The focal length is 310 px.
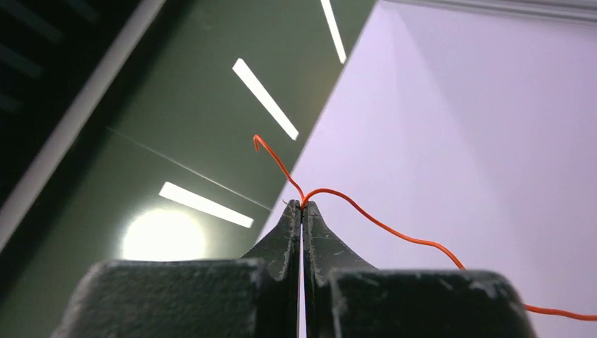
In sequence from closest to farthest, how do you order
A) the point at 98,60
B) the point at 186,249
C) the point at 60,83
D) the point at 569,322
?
the point at 569,322 → the point at 186,249 → the point at 60,83 → the point at 98,60

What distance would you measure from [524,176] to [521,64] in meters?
0.249

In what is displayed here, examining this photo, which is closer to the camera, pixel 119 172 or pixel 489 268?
pixel 489 268

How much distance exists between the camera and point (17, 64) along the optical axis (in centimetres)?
110.4

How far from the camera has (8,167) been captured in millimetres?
1162

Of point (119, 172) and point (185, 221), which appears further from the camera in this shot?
point (119, 172)

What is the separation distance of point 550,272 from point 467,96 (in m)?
0.371

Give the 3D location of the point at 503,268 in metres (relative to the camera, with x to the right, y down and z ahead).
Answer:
(0.363, 0.181, 0.546)

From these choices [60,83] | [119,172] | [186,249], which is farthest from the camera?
[60,83]

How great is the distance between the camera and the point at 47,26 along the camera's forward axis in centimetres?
114.1

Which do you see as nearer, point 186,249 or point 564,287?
point 564,287

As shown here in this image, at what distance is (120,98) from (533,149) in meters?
1.406

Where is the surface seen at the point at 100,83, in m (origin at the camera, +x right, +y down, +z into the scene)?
(-0.839, -0.353, 1.242)

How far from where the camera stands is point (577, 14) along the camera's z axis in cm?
61.7

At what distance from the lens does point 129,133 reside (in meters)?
1.161

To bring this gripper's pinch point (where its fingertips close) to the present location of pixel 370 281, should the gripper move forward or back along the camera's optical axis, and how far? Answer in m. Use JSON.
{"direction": "back", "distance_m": 0.117}

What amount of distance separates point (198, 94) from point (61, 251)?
0.747m

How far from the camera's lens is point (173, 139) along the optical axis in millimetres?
1085

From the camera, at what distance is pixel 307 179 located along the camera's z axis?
728 mm

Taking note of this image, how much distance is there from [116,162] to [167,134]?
0.758ft

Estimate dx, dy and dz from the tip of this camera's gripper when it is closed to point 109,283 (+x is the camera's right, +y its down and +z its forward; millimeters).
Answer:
(-21, -7, -117)

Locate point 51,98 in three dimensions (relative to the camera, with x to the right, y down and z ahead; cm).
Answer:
(-101.9, -28.6, 121.2)

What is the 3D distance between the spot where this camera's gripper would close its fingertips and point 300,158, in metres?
0.604

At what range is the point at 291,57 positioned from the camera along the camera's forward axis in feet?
3.413

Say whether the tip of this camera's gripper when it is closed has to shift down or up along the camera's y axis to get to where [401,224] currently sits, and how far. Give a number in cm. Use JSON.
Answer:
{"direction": "down", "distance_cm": 9.6}

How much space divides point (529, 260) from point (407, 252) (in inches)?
8.17

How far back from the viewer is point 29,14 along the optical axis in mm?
1091
